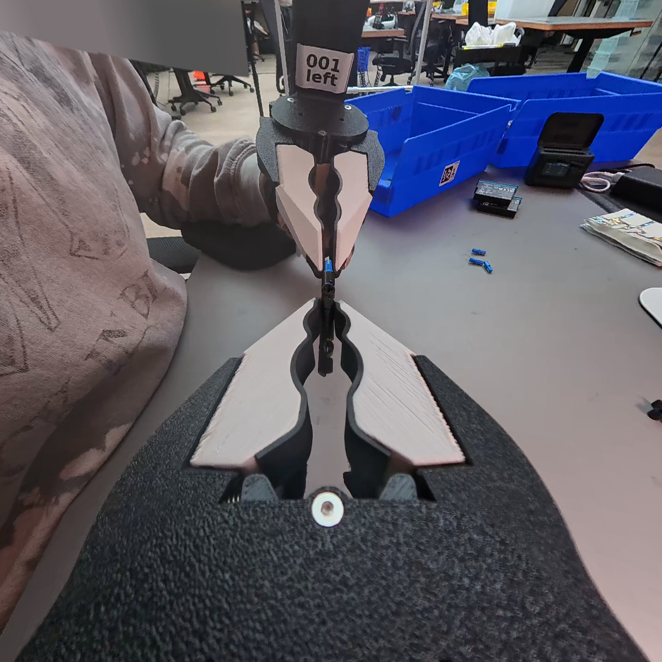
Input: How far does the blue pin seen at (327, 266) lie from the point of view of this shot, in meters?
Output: Approximately 0.16 meters
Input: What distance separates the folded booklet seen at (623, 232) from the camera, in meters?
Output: Approximately 0.34 meters
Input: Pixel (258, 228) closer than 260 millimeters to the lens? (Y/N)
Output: N
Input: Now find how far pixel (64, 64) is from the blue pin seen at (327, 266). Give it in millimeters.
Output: Approximately 268 millimeters
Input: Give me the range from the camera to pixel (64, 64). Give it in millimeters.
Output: Approximately 213 millimeters
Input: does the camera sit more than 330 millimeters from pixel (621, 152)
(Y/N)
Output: Y
